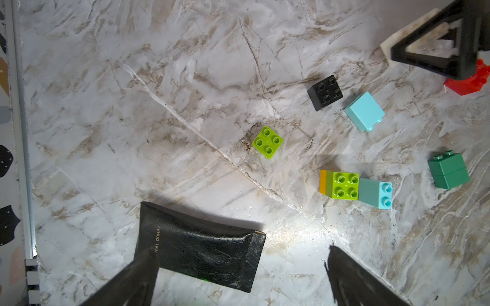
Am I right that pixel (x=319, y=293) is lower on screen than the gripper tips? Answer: yes
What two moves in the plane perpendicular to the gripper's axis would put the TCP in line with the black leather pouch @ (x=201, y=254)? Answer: 2.2 in left, 5.0 in down
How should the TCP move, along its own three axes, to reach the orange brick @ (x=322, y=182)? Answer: 4.4 in right, 1.9 in down, 5.4 in forward
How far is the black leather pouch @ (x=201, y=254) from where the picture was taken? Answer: 9.3 in
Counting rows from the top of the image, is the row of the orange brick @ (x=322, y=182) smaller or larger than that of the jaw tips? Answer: smaller
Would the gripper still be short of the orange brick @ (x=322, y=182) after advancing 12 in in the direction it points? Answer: no
